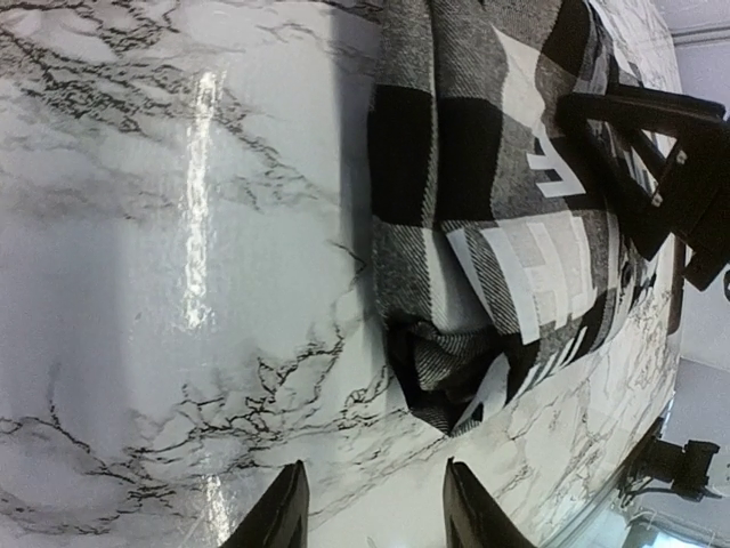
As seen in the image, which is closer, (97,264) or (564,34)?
(97,264)

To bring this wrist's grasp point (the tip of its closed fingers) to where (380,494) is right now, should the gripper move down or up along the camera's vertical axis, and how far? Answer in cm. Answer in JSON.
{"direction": "down", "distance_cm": 3.8}

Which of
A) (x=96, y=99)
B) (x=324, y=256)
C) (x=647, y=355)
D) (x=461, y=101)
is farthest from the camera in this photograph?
(x=647, y=355)

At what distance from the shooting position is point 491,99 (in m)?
0.105

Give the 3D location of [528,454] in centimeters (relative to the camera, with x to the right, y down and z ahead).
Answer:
(10.1, 11.1, 21.7)

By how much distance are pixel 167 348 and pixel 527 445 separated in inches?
8.39

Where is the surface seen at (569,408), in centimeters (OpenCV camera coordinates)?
(14.4, 9.2, 24.5)

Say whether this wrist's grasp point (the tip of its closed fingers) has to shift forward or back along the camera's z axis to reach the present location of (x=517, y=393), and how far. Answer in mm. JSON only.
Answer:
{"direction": "forward", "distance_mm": 18}

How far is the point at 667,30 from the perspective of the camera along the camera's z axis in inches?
18.10

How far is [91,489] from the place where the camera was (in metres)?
0.083

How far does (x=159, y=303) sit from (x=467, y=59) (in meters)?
0.113

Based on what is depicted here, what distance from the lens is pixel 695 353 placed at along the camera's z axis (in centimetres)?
39.7

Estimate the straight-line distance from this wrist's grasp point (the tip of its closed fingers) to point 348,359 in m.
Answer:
0.048

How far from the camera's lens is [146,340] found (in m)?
0.093

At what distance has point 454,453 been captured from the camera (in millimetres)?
172

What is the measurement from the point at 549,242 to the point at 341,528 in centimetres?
13.7

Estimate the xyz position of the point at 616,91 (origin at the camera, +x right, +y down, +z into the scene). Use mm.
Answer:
(144, -112, 176)

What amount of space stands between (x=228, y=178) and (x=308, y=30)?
0.058 meters

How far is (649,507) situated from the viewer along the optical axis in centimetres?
58.6

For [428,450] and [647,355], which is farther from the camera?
[647,355]

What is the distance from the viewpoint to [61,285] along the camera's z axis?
0.078 m

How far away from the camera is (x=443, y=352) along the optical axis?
11.6 centimetres

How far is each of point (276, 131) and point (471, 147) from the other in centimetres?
5.8

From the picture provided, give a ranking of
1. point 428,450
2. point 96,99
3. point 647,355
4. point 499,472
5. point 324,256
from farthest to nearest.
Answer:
1. point 647,355
2. point 499,472
3. point 428,450
4. point 324,256
5. point 96,99

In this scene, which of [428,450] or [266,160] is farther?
[428,450]

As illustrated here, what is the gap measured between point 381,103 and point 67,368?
118mm

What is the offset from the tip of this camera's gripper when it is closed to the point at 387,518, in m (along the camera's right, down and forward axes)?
(0.006, 0.054, 0.059)
